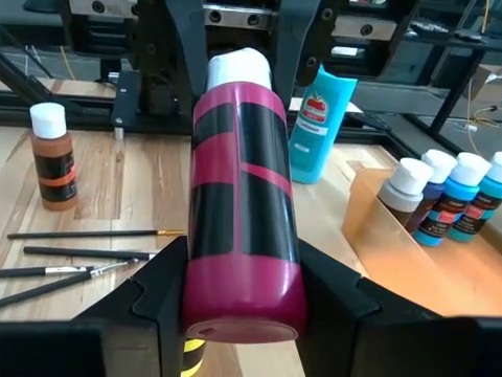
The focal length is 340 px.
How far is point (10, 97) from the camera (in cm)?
46.7
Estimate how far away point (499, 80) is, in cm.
339.9
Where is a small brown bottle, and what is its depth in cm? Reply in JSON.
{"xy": [51, 139], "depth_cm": 29.0}
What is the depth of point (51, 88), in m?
0.559
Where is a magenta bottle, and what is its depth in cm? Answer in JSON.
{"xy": [245, 302], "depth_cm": 7.3}
